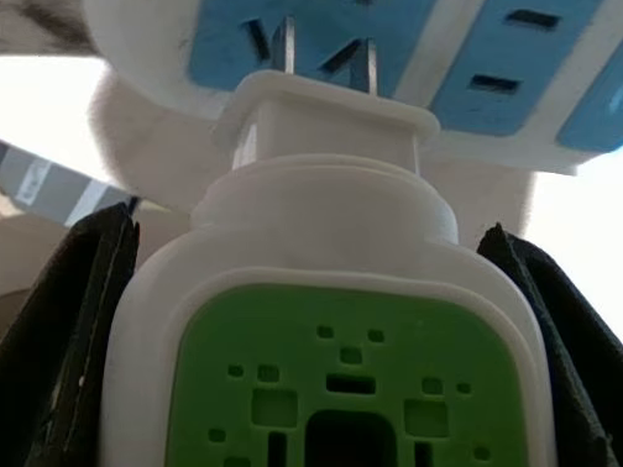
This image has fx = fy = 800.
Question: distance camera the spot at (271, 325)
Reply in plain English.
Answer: The distance from the camera to the spot at (271, 325) is 8.2 centimeters.

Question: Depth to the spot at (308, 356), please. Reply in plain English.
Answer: The distance from the camera to the spot at (308, 356) comes out to 8.1 centimeters.

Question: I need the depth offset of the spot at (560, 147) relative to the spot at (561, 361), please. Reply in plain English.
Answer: Relative to the camera, the spot at (560, 147) is deeper than the spot at (561, 361) by 5.2 centimeters.

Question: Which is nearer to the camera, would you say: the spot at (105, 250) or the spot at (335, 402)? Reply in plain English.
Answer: Between the spot at (105, 250) and the spot at (335, 402), the lens is nearest to the spot at (335, 402).

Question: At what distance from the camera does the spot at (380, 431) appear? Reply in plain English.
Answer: From where the picture was taken, the spot at (380, 431) is about 8.1 centimeters away.

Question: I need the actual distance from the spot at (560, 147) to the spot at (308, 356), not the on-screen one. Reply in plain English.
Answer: The actual distance between the spot at (560, 147) and the spot at (308, 356) is close to 8.5 centimeters.

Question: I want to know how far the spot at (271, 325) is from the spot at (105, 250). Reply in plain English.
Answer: The straight-line distance between the spot at (271, 325) and the spot at (105, 250) is 3.8 centimeters.

